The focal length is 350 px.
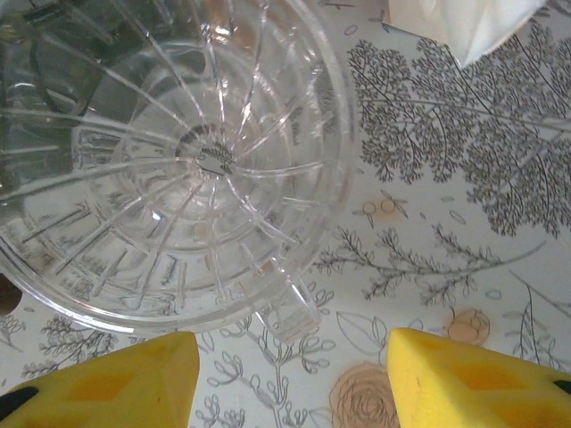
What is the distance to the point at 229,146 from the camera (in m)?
0.170

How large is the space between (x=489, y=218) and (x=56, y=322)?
0.216 meters

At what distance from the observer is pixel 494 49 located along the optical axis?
175 millimetres

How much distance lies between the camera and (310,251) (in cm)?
16.5

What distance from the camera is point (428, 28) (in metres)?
0.172

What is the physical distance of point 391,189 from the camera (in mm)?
169

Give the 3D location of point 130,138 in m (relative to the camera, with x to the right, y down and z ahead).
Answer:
(-0.078, -0.037, 0.171)

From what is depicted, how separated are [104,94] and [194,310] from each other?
4.56 inches

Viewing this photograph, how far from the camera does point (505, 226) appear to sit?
0.164 m

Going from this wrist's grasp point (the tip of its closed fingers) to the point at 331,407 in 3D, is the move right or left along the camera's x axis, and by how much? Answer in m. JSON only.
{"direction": "right", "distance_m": 0.019}

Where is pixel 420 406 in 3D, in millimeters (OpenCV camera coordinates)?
(28, 41, 73)

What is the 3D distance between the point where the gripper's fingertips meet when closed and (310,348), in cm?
7.4

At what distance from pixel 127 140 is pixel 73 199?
40mm

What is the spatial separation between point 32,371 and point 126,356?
13.5 cm

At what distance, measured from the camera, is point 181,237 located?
0.170m

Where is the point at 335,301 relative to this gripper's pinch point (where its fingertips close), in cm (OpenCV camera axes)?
(2.1, 0.6, 7.0)

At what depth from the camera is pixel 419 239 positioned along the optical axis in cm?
16.5

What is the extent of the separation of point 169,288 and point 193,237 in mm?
27

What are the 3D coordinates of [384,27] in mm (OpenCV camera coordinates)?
(50, -97, 179)

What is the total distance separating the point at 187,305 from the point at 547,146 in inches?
7.48

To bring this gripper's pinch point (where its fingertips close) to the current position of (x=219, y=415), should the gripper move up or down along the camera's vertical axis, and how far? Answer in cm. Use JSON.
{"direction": "down", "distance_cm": 5.8}

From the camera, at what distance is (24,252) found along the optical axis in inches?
6.50
